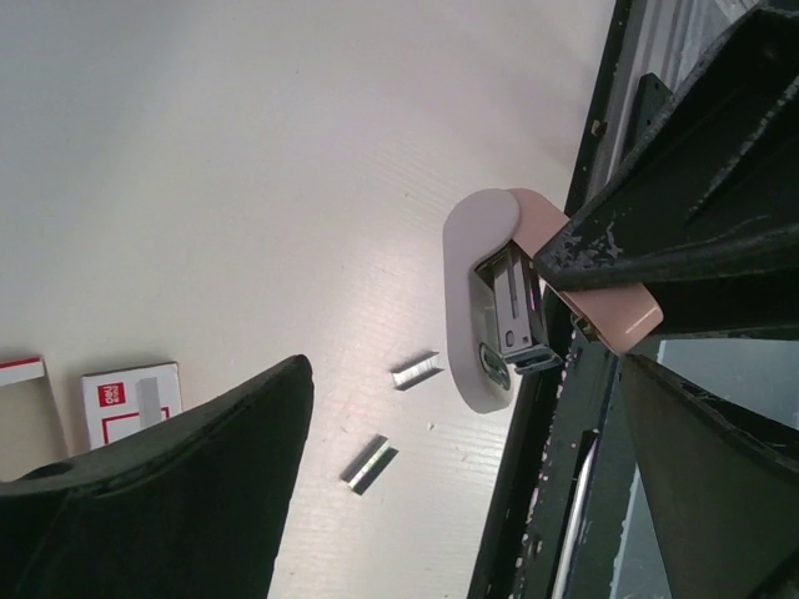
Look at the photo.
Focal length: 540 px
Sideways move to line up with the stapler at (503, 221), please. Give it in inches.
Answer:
right by 0.4
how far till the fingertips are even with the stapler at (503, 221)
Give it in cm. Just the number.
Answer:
3.9
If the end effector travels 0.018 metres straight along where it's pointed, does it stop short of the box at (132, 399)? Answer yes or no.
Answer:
Yes.
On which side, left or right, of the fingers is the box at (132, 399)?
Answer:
left
